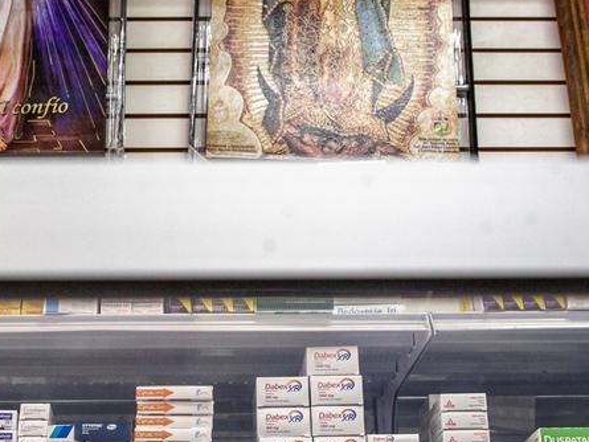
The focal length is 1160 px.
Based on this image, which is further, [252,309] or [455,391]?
[455,391]

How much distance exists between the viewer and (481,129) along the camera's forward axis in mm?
4119

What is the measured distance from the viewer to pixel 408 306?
76cm

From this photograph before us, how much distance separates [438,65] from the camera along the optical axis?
159 inches

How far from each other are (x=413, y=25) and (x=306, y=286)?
136 inches

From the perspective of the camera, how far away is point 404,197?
0.73 m

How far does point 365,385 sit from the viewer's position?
1.04m

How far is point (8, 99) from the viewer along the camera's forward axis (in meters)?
3.77

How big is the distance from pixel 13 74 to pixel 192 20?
26.6 inches

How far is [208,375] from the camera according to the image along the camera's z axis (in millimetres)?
900

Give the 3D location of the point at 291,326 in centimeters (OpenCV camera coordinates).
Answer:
(0, 7, 80)

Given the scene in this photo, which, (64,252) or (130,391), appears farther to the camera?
(130,391)

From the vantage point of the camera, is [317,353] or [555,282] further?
[317,353]

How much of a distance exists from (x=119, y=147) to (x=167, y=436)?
2.95m

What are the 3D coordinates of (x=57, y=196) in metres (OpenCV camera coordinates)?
(-0.14, -0.02, 0.69)

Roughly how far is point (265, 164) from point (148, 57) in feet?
11.3

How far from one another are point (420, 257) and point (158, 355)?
214 mm

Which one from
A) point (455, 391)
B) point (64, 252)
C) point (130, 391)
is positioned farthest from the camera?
point (455, 391)

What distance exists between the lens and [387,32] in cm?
405

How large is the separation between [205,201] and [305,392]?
36 cm

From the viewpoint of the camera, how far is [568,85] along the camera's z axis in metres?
4.11

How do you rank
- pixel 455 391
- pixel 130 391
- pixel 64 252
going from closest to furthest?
pixel 64 252 → pixel 130 391 → pixel 455 391

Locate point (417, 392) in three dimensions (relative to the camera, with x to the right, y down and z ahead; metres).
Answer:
(0.11, 0.15, 1.06)
